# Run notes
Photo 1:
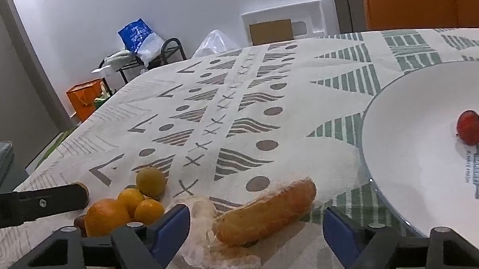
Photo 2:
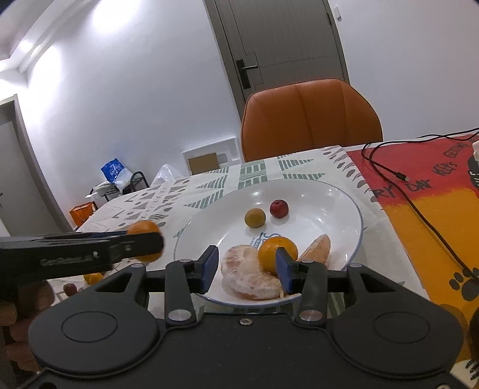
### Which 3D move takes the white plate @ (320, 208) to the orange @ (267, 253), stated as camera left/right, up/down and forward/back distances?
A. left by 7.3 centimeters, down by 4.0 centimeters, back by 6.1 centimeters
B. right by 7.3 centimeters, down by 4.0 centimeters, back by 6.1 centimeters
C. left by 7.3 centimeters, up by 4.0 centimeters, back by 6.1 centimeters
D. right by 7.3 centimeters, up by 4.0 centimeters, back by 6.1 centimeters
A

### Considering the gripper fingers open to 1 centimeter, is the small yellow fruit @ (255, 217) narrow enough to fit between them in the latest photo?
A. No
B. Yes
A

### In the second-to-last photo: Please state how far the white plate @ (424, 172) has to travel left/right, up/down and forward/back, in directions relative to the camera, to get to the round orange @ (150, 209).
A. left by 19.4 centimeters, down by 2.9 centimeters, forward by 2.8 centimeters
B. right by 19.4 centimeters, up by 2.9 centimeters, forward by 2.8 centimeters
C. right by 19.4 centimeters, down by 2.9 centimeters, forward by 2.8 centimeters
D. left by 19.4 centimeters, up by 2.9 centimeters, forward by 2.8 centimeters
A

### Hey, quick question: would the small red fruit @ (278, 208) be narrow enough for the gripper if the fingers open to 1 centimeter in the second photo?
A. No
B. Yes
A

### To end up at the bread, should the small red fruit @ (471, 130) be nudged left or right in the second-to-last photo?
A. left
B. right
A

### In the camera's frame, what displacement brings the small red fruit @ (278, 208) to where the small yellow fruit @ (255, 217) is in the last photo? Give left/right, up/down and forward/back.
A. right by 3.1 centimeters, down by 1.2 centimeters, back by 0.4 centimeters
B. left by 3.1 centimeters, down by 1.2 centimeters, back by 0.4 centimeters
B

